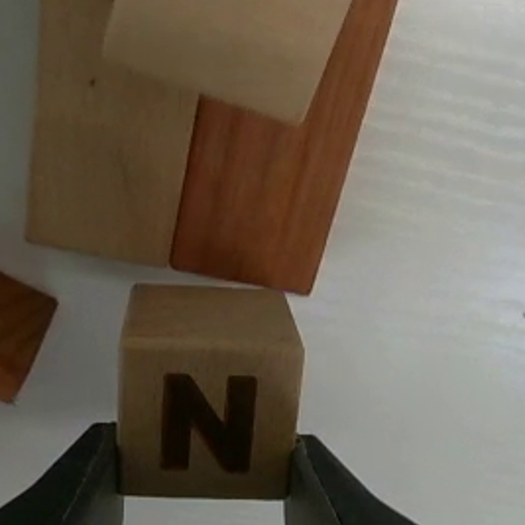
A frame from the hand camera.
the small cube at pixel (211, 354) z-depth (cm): 12.2
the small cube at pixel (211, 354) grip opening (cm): 2.9
